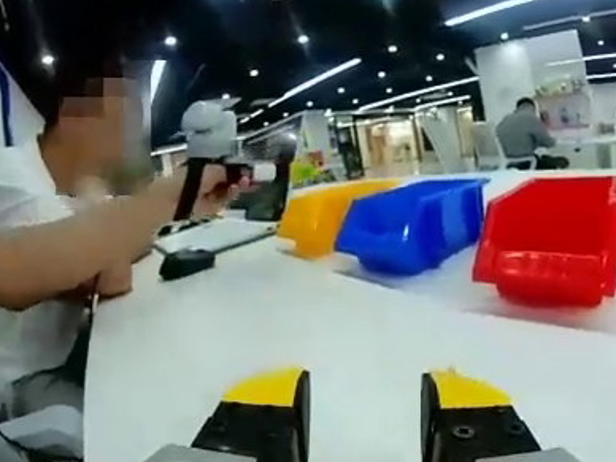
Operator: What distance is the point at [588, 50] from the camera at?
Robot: From where the picture was taken, the point at [588, 50] is about 336.6 cm away.
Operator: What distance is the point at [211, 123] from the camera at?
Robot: From where the picture was taken, the point at [211, 123] is about 41.4 cm away.
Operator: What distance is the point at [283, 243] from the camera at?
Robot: From where the picture was taken, the point at [283, 243] is about 61.3 cm away.
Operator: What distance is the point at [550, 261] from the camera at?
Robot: From where the picture was taken, the point at [550, 261] is about 18.9 cm away.
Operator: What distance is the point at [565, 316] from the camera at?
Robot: From where the picture was taken, the point at [565, 316] is about 18.2 cm away.
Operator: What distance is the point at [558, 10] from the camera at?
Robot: From where the picture was taken, the point at [558, 10] is about 281.0 cm away.
